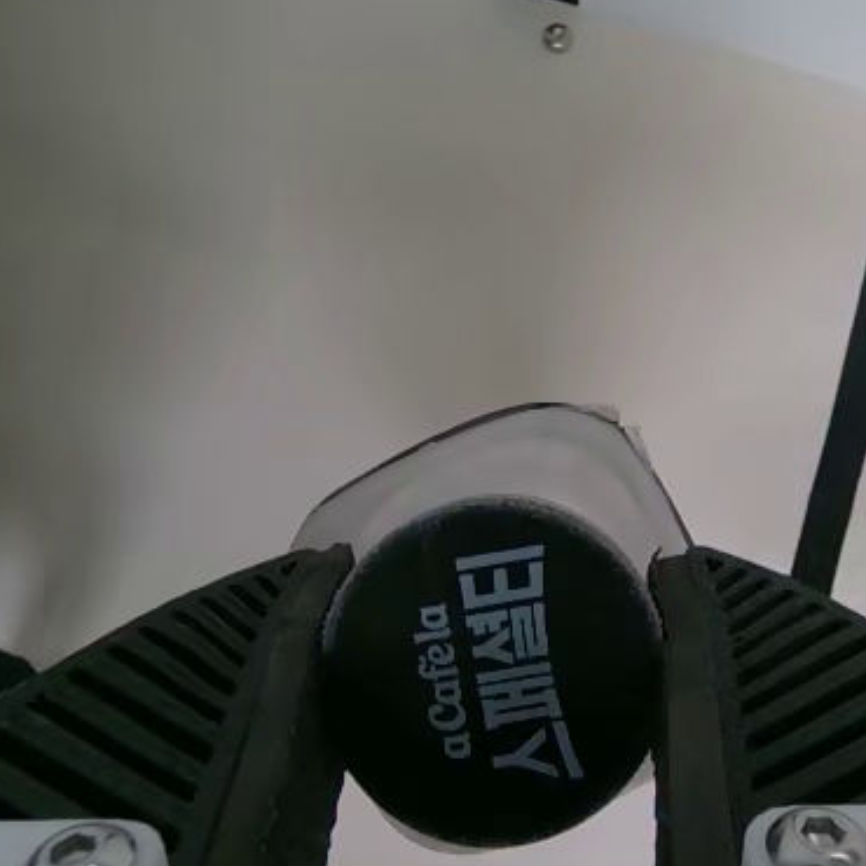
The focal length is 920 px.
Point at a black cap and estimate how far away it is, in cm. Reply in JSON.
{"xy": [492, 642], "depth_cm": 9.8}
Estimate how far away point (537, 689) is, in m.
0.099
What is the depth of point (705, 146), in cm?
40.5
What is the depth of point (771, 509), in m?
0.383
